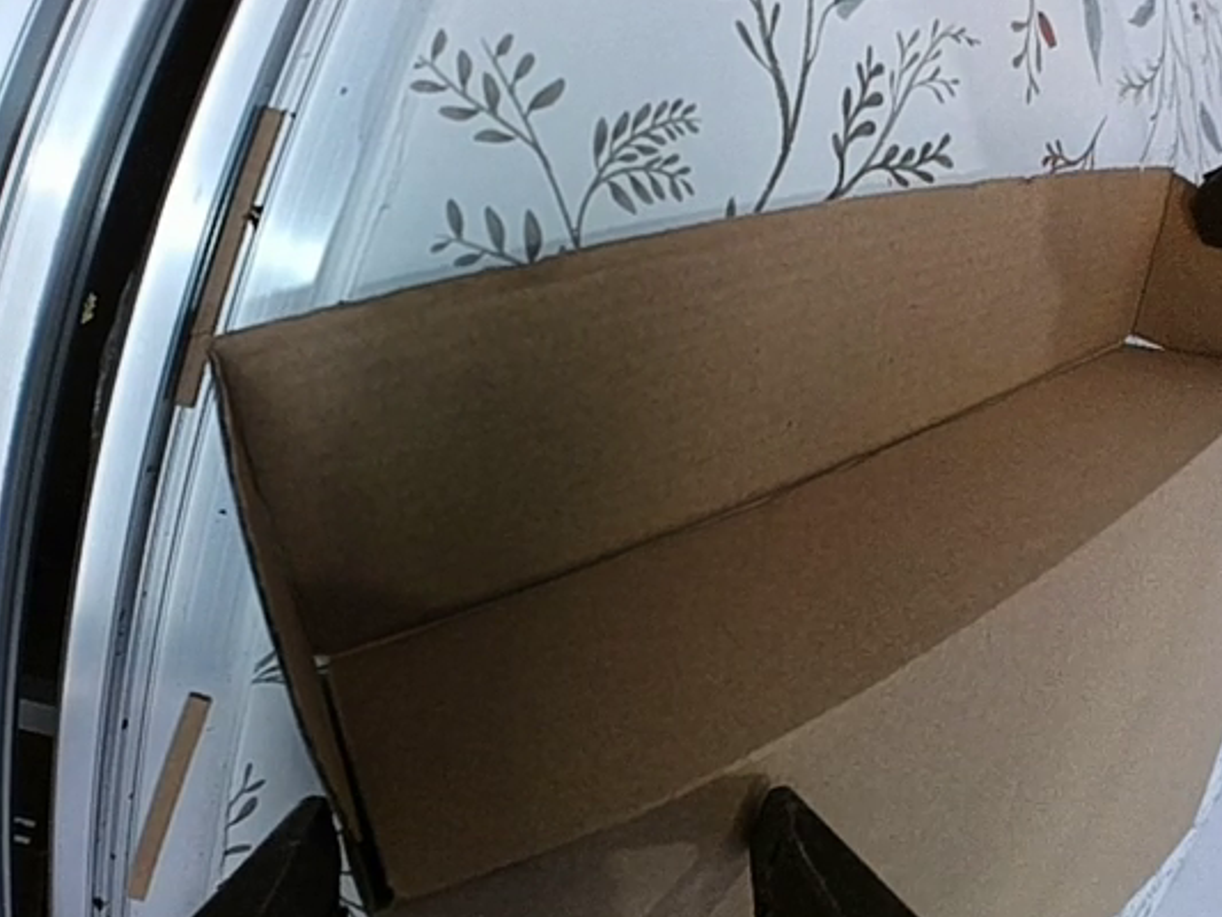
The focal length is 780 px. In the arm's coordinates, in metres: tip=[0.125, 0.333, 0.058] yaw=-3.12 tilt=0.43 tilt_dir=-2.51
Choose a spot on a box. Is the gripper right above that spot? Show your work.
Box: at (860, 503)
Spot straight below the gripper: (544, 835)
Gap right in the picture ≈ 0.075 m
Gap up in the picture ≈ 0.029 m
Picture right, in the arm's axes = (cos(yaw), sin(yaw)) = (cos(-3.12), sin(-3.12)) = (-1.000, -0.022)
Picture up, in the arm's axes = (-sin(yaw), cos(yaw)) = (0.022, -1.000)
Move = gap right × picture right + gap up × picture up = 0.075 × (-1.000, -0.022) + 0.029 × (0.022, -1.000) = (-0.074, -0.031) m
Goal = tip + move = (0.125, 0.333) + (-0.074, -0.031) = (0.051, 0.302) m
Distance to move = √((-0.074)² + (-0.031)²) = 0.080 m
Lined up (within 0.02 m)? 0.080 ≥ 0.02, so no
